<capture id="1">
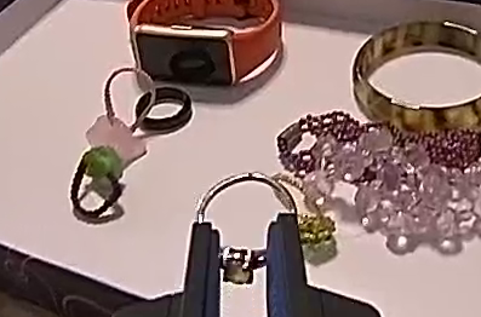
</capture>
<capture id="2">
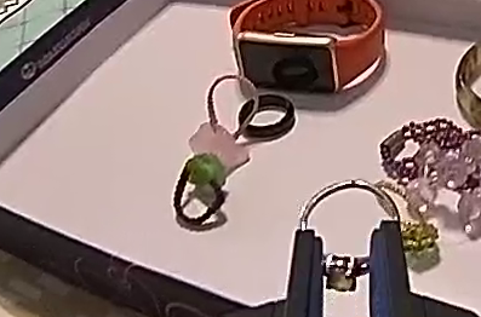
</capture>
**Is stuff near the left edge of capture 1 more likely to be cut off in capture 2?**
No.

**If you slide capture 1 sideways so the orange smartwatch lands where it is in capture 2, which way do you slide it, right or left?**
Right.

